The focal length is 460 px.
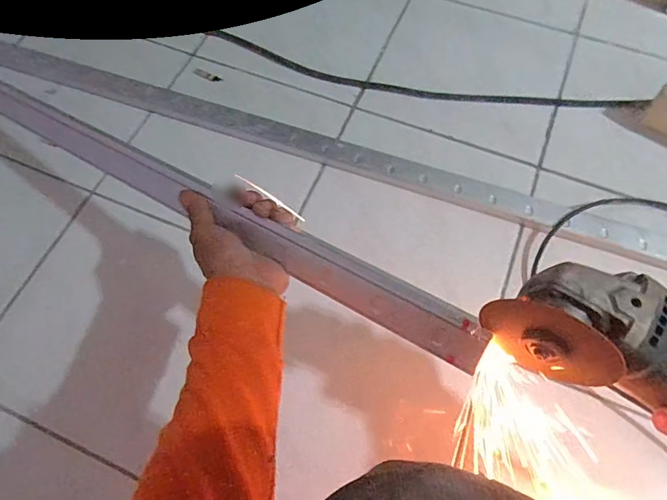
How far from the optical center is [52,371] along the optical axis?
0.56 m

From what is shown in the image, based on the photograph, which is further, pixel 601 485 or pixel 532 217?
pixel 532 217

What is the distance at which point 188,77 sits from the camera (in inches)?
29.18

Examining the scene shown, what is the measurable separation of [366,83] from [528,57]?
28.2 cm

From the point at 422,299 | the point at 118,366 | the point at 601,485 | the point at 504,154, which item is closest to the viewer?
the point at 422,299

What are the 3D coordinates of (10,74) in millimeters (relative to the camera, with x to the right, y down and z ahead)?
(-512, -279, 712)

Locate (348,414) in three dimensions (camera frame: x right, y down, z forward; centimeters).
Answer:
(1.9, 20.0, 55.8)

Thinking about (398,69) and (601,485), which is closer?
(601,485)

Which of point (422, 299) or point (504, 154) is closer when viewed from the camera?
point (422, 299)

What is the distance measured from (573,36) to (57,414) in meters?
0.97

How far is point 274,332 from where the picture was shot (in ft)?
1.21

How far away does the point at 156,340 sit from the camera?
613mm

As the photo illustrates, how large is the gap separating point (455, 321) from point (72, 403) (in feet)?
1.57

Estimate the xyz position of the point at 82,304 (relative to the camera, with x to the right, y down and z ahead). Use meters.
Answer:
(-0.330, 0.072, 0.593)

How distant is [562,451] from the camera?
0.53 meters

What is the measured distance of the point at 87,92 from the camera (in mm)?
714

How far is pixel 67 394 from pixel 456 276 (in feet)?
1.71

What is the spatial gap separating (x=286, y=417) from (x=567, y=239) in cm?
44.1

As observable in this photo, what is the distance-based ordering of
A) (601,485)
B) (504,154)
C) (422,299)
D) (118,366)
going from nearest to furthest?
(422,299), (601,485), (118,366), (504,154)

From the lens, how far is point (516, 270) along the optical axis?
0.63 meters

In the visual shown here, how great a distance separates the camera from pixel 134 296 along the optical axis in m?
0.62

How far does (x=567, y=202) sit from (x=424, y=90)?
11.22 inches

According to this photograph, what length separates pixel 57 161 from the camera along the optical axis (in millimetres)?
667
